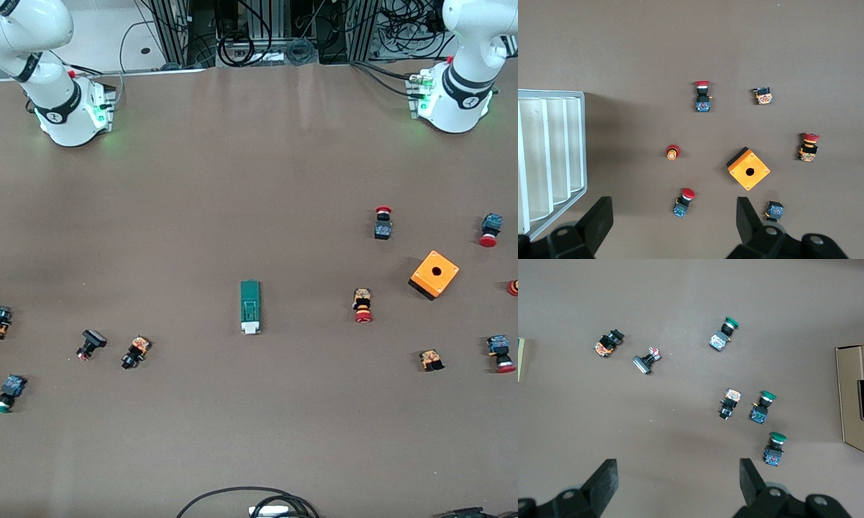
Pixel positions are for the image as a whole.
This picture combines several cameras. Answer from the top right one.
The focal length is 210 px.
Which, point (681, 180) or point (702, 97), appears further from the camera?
point (681, 180)

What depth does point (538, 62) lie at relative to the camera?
21.78 inches

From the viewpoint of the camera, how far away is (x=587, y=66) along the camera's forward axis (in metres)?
0.553

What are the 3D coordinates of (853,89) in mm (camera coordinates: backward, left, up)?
(-555, -432, 106)

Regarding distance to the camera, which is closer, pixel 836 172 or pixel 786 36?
pixel 786 36

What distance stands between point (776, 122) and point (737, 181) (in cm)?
19.7

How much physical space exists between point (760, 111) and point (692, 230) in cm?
40.1

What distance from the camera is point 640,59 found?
550 millimetres

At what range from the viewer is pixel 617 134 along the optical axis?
1.913ft

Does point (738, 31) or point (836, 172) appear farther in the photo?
point (836, 172)

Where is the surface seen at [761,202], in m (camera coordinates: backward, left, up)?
(-0.611, -0.207, -0.213)

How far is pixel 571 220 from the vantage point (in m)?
0.627

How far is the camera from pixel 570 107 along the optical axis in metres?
0.527

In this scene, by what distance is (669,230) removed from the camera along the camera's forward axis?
0.629 metres

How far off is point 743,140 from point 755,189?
150 millimetres

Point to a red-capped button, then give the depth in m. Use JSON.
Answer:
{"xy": [684, 201], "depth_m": 0.584}

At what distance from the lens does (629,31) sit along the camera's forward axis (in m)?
0.539

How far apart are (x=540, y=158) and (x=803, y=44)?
0.668 meters
